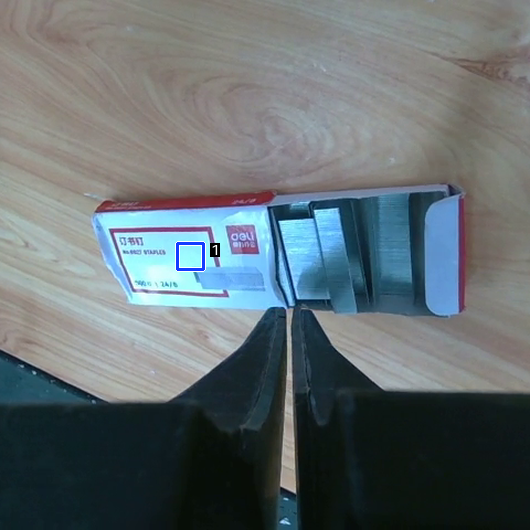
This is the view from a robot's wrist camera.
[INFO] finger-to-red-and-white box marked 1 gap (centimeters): 4
